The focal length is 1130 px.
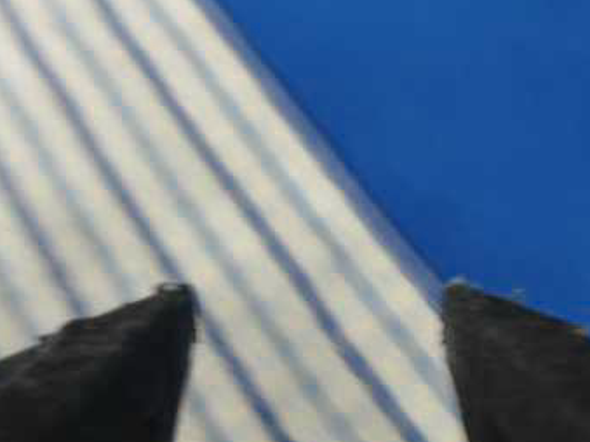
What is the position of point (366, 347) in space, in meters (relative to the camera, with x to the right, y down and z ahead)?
(0.019, 0.034, 0.304)

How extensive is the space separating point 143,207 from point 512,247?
106 millimetres

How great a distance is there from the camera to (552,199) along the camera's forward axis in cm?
32.2

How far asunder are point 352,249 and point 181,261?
0.158 feet

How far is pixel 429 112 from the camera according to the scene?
13.35 inches

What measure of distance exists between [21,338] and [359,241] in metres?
0.097

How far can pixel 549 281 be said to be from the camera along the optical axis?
0.310m

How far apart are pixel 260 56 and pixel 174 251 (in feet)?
0.233

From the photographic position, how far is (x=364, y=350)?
30.3cm

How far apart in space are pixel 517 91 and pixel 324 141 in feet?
0.198

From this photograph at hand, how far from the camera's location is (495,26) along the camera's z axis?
13.89 inches

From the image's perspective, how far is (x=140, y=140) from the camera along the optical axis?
33.9 cm

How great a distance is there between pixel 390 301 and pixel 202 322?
2.04 inches

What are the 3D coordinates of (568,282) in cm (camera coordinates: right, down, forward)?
(7.5, 1.7, 31.0)

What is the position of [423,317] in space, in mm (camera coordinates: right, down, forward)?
(35, 26, 307)

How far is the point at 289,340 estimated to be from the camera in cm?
30.6

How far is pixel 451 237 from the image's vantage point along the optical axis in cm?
31.8

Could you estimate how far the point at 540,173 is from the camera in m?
0.327
